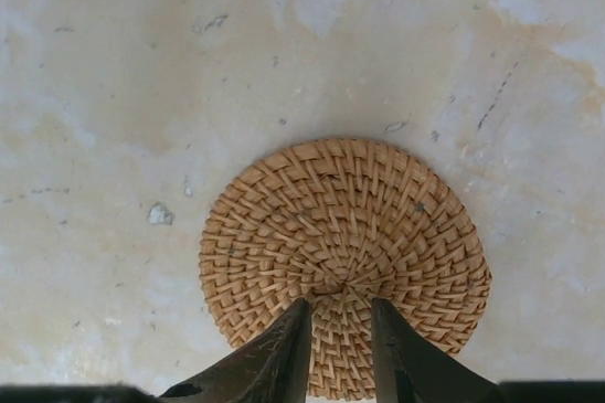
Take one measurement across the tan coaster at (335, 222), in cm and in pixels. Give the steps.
Real size ≈ 9.7 cm
Edge pixels: (219, 329), (461, 202)
Size in the image = √((461 − 219)² + (329 − 202)²) = 273 px
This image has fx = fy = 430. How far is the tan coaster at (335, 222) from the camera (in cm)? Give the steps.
Depth = focal length × real size / size in the image = 430 × 9.7 / 273 = 15.3 cm
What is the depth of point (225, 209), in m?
0.14
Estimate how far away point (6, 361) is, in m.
0.18
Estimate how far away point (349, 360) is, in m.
0.16
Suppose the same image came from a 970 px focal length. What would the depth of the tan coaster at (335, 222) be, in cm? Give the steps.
Depth = focal length × real size / size in the image = 970 × 9.7 / 273 = 34.5 cm
